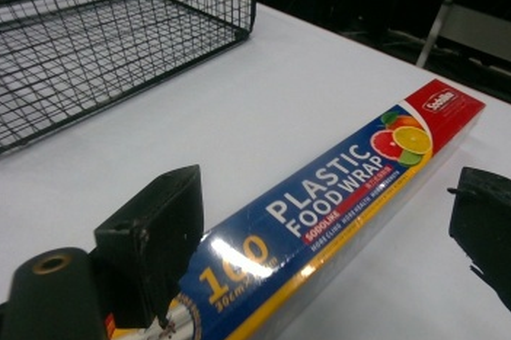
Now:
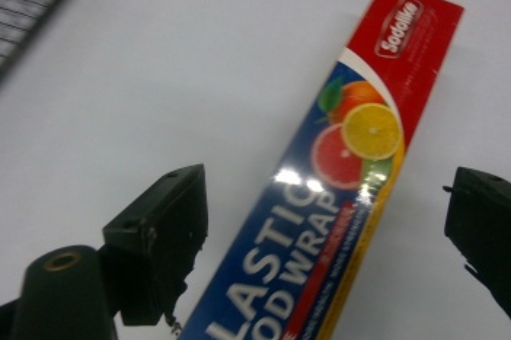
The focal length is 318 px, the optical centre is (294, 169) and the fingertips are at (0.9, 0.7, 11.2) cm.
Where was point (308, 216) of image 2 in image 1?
[362, 163]
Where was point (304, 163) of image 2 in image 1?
[365, 141]
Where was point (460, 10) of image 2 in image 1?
[482, 104]
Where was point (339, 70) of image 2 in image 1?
[397, 108]
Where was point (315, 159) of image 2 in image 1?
[372, 140]
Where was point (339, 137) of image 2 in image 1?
[390, 136]
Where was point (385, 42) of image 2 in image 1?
[429, 104]
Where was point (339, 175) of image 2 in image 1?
[386, 151]
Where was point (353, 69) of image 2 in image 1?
[406, 109]
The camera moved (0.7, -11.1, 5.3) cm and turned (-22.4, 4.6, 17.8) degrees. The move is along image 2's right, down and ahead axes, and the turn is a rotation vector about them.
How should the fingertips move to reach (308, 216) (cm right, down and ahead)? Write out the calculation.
Same point in image 1: (362, 163)
Lens distortion: small
Corrected for the turn = (362, 163) rotated by (22.4, -4.6, -17.8) degrees = (315, 15)
Parallax in y = 15 - 216 = -201 px
Pixels from centre = 15 - 169 = -154 px
Depth = (focal length * move down - pixels from centre * move ahead) / parallax = (318 * (-11.1) - (-154) * 5.3) / (-201) = (-3529.8 - (-816.2)) / (-201) = -2713.6 / (-201) = 13.5 cm
Right of the camera = (x - centre x) * depth / focal length = (308 - 294) * 13.5 / 318 = 0.6 cm
Down from the camera = (y - centre y) * depth / focal length = (216 - 169) * 13.5 / 318 = 2.0 cm
From the fingertips = (right, down, depth) - fingertips = (0.6, 2.0, 13.5) - (0.9, 0.7, 11.2) = (-0.3, 1.3, 2.3) cm
Would closing now pinch that exact spot? no
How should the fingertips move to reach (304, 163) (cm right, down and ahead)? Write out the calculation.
Same point in image 1: (365, 141)
Lens distortion: small
Corrected for the turn = (365, 141) rotated by (22.4, -4.6, -17.8) degrees = (312, -13)
Parallax in y = -13 - 163 = -176 px
Pixels from centre = -13 - 169 = -182 px
Depth = (focal length * move down - pixels from centre * move ahead) / parallax = (318 * (-11.1) - (-182) * 5.3) / (-176) = (-3529.8 - (-964.6)) / (-176) = -2565.2 / (-176) = 14.6 cm
Right of the camera = (x - centre x) * depth / focal length = (304 - 294) * 14.6 / 318 = 0.5 cm
Down from the camera = (y - centre y) * depth / focal length = (163 - 169) * 14.6 / 318 = -0.3 cm
From the fingertips = (right, down, depth) - fingertips = (0.5, -0.3, 14.6) - (0.9, 0.7, 11.2) = (-0.4, -1.0, 3.4) cm
Would closing now pinch that exact spot? no
